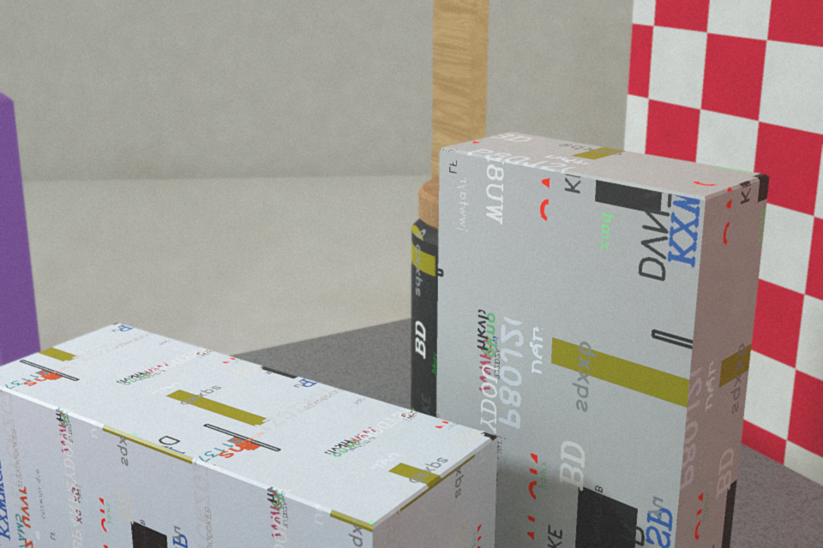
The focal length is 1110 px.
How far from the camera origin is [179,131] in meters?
3.804

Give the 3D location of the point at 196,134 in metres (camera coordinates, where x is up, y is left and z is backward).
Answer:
(0.482, 0.738, -3.811)

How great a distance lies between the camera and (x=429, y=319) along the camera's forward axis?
1.677 feet

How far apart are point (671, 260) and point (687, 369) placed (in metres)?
0.031

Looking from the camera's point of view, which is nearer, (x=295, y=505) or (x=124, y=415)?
(x=295, y=505)

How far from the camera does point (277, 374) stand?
14.87 inches

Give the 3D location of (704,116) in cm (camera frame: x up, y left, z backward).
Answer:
(9.8, -18.2, -68.9)

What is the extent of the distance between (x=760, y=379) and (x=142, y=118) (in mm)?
3350

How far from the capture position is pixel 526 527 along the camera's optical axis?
0.363 metres

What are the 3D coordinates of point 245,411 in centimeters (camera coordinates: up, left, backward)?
(-4.3, 5.2, -35.0)

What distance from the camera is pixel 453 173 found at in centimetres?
34.9

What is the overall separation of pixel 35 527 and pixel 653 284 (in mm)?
223

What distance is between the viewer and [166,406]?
0.353 m

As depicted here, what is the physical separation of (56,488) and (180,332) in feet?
7.005

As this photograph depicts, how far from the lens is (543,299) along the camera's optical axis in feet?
1.102

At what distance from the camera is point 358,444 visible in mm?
328

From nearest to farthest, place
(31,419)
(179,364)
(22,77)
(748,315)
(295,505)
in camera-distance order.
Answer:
(295,505) → (748,315) → (31,419) → (179,364) → (22,77)

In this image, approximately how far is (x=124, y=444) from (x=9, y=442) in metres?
0.061

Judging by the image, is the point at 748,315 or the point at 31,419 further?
the point at 31,419

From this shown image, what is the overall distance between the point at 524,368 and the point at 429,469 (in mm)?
52

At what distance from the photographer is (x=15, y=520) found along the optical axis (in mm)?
383

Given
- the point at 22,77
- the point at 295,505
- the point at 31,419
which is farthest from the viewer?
the point at 22,77

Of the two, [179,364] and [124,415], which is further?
[179,364]
